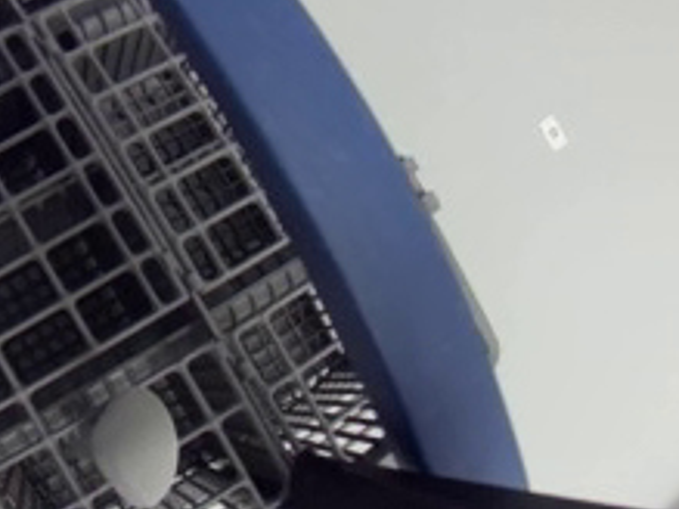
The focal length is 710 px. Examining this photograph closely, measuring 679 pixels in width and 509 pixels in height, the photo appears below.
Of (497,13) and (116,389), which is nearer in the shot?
(116,389)

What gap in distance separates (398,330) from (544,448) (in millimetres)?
308

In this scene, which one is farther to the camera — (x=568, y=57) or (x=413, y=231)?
(x=568, y=57)

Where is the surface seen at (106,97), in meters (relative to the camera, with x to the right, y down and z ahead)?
(-0.060, -0.042, 0.178)

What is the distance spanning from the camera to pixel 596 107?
16.68 inches

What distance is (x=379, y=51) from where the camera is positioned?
1.188 feet

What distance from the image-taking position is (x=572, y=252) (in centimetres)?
39.1

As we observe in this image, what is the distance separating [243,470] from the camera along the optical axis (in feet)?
0.576

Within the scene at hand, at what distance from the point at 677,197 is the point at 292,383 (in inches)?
14.27

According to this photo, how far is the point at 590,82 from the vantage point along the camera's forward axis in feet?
1.398

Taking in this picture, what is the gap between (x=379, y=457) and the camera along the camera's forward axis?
0.190 m

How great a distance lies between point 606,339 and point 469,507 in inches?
13.87

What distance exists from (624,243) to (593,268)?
3.4 cm

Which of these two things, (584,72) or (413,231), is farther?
(584,72)

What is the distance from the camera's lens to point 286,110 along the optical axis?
86mm

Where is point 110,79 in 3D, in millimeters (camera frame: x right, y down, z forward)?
(-60, -48, 180)

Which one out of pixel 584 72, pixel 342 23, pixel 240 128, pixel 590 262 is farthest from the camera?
pixel 584 72

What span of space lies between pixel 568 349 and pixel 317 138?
0.327 metres

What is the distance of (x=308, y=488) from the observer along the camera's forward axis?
10.3 centimetres

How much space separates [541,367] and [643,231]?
12.5cm

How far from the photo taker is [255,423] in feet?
0.588

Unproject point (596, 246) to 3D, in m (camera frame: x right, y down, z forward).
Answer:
(0.155, -0.006, 0.401)

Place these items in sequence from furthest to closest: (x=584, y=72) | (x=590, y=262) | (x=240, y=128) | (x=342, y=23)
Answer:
(x=584, y=72), (x=590, y=262), (x=342, y=23), (x=240, y=128)
